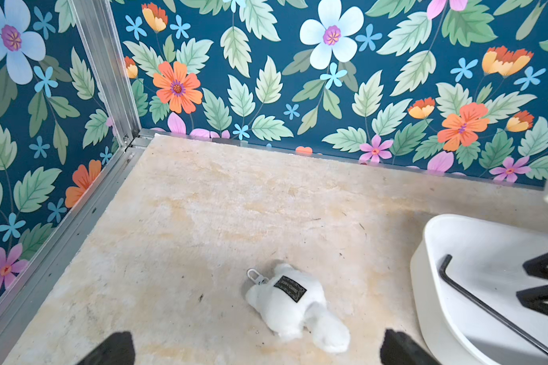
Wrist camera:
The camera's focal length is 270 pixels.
> If I'm looking through this camera, how far away is the white toy seen at <290, 309>? A rough figure will do. Don't use digits.
Twenty-five centimetres
> which way to nudge the arm for the white toy seen at <290, 309>, left or right
Right
